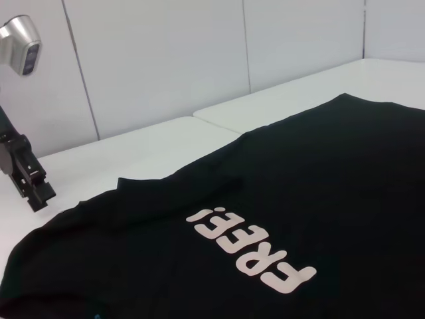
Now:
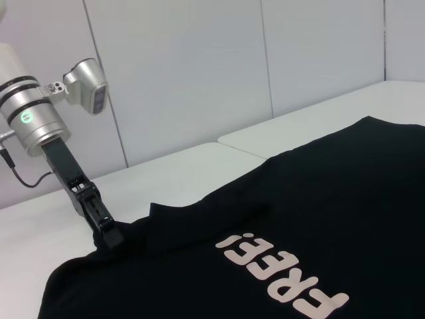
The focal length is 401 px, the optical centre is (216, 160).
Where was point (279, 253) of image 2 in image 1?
[249, 227]
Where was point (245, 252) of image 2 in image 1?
[215, 226]
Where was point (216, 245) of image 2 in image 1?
[187, 219]
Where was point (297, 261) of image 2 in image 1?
[267, 235]
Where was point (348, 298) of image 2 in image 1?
[315, 271]
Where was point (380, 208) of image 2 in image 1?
[352, 183]
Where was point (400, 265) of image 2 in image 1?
[368, 239]
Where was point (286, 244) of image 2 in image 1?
[257, 218]
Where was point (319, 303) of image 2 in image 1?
[287, 276]
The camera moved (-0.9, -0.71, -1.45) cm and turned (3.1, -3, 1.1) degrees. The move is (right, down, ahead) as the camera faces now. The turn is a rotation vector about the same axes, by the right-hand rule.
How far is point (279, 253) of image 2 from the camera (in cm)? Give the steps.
Match in image 1: (249, 227)
Lens distortion: small
Corrected for the turn = (249, 227) rotated by (-3.1, 3, -1.1) degrees = (272, 249)
Disparity in x = 272 - 279 = -7 px, too small to triangulate
Estimated depth ≈ 44.8 cm
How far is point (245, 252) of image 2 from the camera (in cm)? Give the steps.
Match in image 1: (215, 226)
Lens distortion: small
Corrected for the turn = (215, 226) rotated by (-3.1, 3, -1.1) degrees = (238, 248)
Disparity in x = 238 - 245 = -7 px, too small to triangulate
Estimated depth ≈ 46.0 cm
